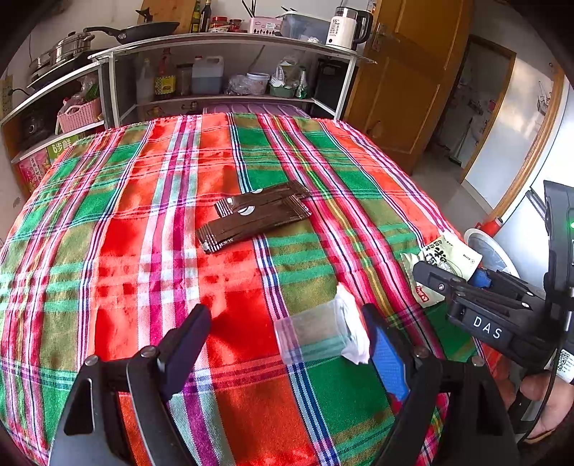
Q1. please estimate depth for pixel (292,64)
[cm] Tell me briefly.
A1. Looks like 78.3 cm.

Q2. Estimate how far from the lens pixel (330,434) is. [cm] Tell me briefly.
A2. Roughly 8.6 cm.

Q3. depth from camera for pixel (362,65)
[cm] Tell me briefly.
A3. 78.3 cm.

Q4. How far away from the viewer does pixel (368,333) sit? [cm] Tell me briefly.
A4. 10.0 cm, roughly.

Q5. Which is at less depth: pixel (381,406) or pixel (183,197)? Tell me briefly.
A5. Closer: pixel (381,406)

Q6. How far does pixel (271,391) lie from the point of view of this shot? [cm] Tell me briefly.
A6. Roughly 9.9 cm.

